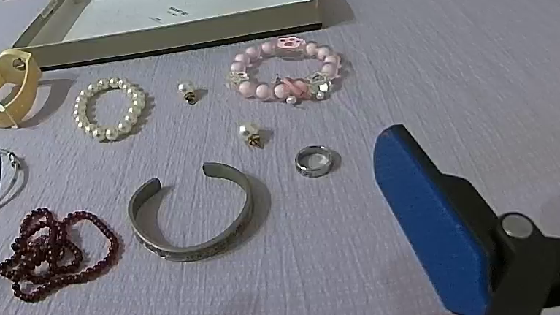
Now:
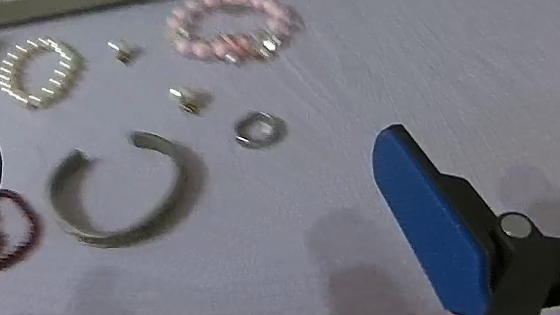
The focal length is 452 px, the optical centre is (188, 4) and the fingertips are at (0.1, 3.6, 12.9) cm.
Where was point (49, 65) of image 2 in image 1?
[118, 102]
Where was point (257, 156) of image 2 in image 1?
[316, 183]
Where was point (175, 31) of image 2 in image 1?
[236, 74]
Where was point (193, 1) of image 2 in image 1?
[252, 48]
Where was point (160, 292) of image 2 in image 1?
[233, 299]
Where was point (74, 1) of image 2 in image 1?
[138, 44]
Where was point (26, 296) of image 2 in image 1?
[108, 304]
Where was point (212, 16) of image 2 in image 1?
[270, 61]
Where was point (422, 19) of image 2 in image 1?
[460, 61]
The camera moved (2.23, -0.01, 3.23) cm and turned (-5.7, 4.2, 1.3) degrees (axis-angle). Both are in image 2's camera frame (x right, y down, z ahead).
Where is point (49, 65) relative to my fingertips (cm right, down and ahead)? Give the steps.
In image 1: (118, 102)
Lens distortion: too large to triangulate
Depth ≈ 32.4 cm
Right of the camera ≈ -10.4 cm
Down from the camera ≈ 4.5 cm
Offset = (right, down, depth) − fingertips = (-10.4, 4.5, 32.4) − (0.1, 3.6, 12.9) = (-10.5, 0.9, 19.5) cm
Is that point where the fingertips would close? no
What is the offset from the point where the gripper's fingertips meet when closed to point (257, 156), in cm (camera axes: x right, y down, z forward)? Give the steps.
In image 1: (316, 183)
Lens distortion: too large to triangulate
Depth ≈ 21.4 cm
Right of the camera ≈ 3.4 cm
Down from the camera ≈ 7.5 cm
Offset = (right, down, depth) − fingertips = (3.4, 7.5, 21.4) − (0.1, 3.6, 12.9) = (3.3, 3.9, 8.5) cm
Is that point where the fingertips would close? no
